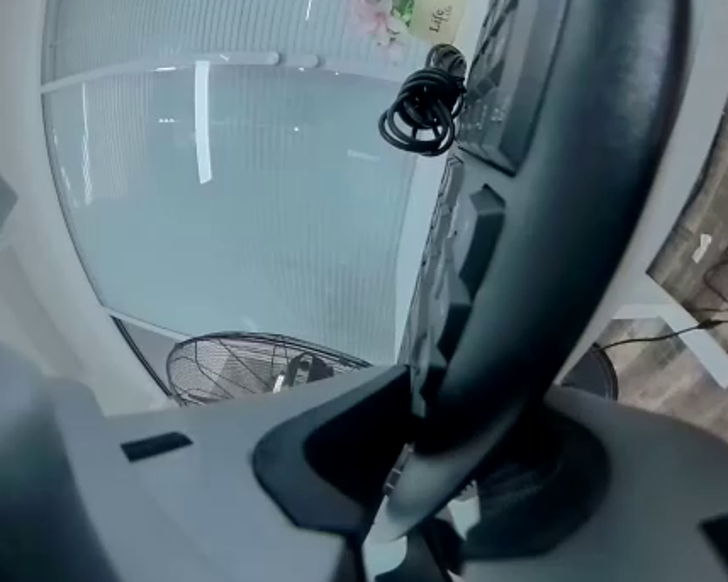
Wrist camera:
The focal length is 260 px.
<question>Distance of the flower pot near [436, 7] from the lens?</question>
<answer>Approximately 220 mm</answer>
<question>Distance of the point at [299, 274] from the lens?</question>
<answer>Approximately 830 mm</answer>
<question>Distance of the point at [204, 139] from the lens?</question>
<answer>Approximately 587 mm</answer>
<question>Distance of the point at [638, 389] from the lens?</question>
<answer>Approximately 494 mm</answer>
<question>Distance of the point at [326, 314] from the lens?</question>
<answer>Approximately 939 mm</answer>
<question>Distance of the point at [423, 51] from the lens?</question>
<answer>Approximately 391 mm</answer>
